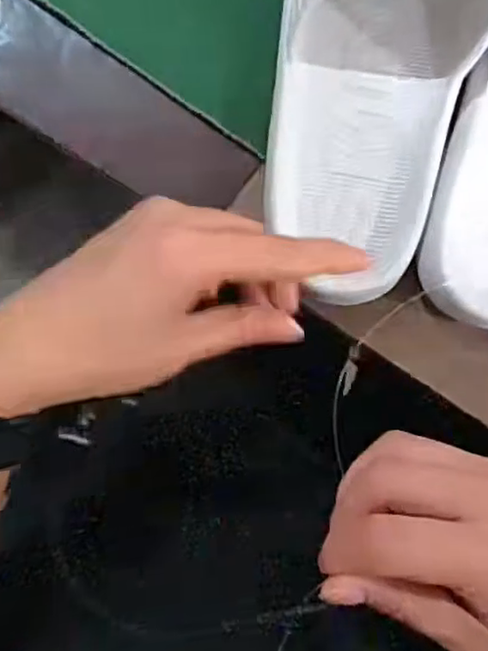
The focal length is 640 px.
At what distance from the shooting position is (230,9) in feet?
1.114

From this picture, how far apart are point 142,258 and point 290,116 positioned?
0.127 metres

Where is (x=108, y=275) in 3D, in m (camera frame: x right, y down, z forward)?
(-0.052, -0.020, 0.249)

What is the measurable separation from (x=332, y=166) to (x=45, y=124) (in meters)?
0.154

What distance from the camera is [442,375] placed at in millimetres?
354

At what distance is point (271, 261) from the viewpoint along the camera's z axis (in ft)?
0.882

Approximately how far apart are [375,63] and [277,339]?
160mm

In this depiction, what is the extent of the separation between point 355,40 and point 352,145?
0.057 meters

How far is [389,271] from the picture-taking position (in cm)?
33.6

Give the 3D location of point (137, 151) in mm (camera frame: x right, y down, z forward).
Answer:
(-60, -99, 360)

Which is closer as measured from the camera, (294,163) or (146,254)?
(146,254)

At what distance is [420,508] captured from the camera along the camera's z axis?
248 millimetres

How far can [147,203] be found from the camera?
0.872 feet

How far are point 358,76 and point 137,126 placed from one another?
4.92 inches

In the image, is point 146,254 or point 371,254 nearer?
point 146,254

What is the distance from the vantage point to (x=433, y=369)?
13.91 inches

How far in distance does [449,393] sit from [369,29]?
0.664 feet

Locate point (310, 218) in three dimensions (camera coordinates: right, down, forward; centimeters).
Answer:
(3.5, -5.6, 32.7)

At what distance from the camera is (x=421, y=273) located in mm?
339

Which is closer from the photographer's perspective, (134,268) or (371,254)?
(134,268)

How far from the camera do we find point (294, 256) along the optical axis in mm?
272
